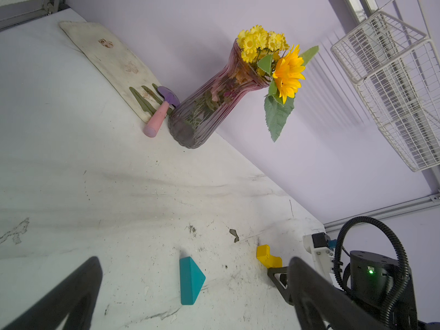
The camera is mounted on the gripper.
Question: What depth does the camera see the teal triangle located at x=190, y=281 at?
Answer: The depth is 28 cm.

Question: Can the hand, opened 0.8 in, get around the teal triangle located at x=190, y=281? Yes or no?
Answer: no

